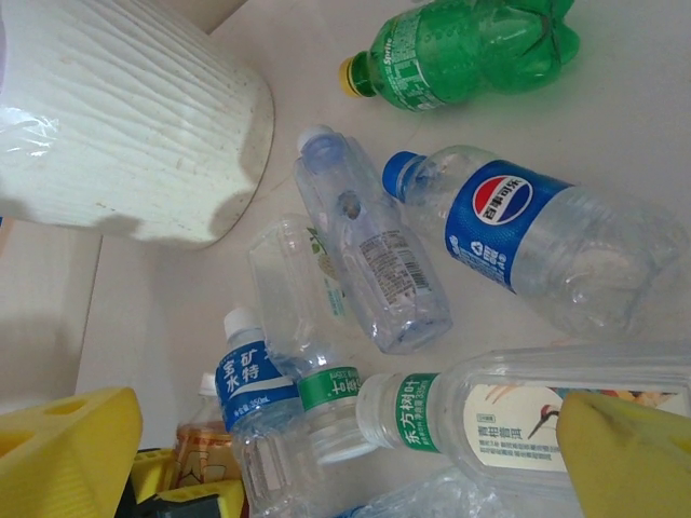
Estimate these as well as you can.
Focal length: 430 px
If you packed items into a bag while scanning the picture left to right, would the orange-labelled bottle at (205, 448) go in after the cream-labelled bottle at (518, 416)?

No

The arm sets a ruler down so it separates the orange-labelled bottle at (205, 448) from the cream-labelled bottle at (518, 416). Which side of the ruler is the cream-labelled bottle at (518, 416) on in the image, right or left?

Right

